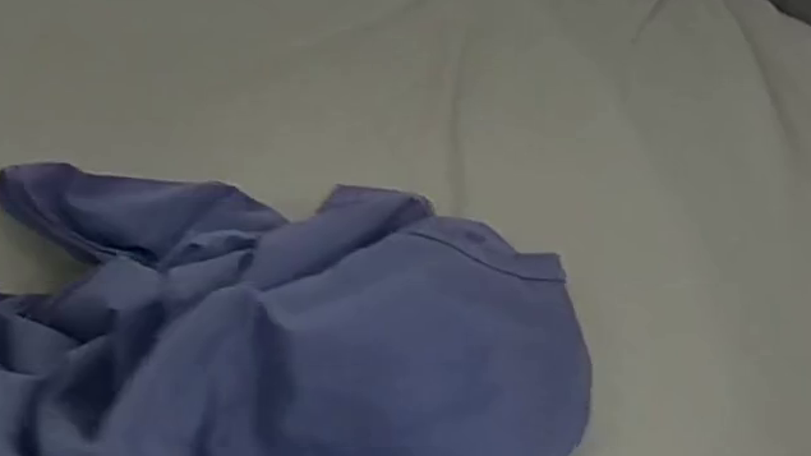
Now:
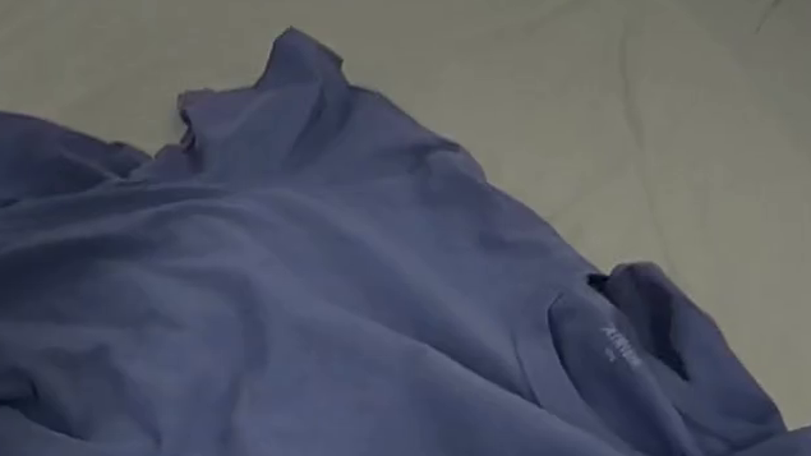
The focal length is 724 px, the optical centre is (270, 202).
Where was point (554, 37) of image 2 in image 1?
[376, 54]
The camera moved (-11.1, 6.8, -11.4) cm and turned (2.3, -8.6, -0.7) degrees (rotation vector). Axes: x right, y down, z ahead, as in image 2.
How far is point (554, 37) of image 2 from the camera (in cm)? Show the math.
Match in image 1: (376, 54)
Lens distortion: too large to triangulate
Depth by eye ≈ 67.7 cm
